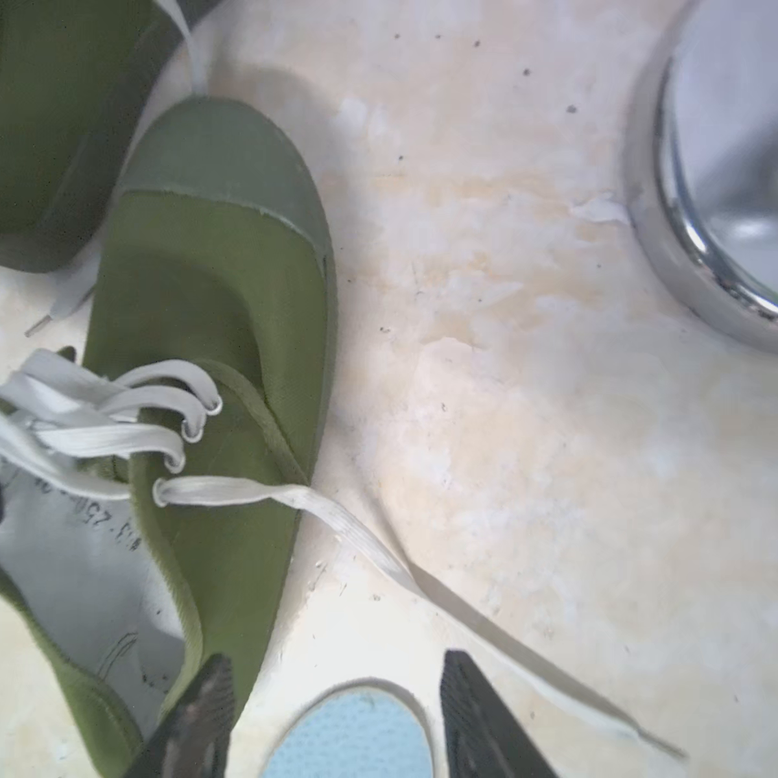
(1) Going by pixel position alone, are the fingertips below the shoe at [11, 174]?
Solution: Yes.
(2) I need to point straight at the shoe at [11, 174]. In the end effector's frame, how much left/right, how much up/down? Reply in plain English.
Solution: In gripper coordinates, pointing the fingers straight at the shoe at [11, 174] calls for a shift of 13.0 cm left and 8.8 cm up.
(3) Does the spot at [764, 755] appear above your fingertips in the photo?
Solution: No.
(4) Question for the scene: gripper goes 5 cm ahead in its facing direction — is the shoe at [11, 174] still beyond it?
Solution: yes
